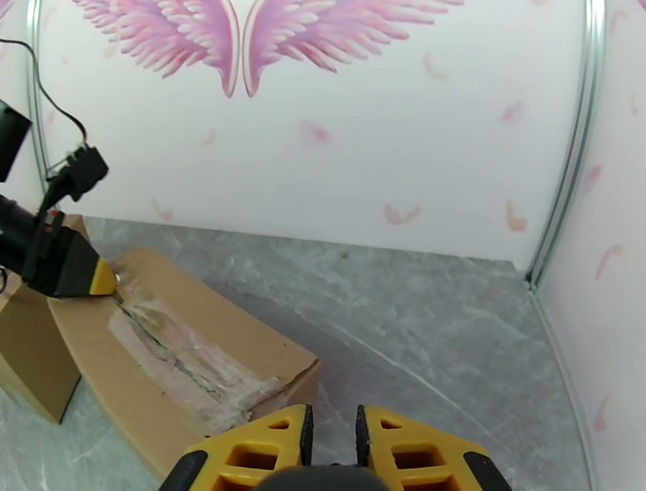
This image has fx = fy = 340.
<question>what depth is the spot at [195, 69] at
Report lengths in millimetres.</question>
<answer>Estimated at 503 mm.</answer>
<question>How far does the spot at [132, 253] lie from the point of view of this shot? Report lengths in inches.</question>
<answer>Roughly 11.8 in.</answer>
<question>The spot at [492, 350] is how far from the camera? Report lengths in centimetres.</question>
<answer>Approximately 43.1 cm.</answer>
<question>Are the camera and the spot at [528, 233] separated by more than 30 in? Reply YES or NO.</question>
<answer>NO.</answer>
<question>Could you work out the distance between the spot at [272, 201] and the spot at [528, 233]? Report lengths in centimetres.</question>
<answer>It's about 50.0 cm.</answer>
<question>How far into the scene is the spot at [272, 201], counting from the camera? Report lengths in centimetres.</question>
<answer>Around 61.9 cm.</answer>
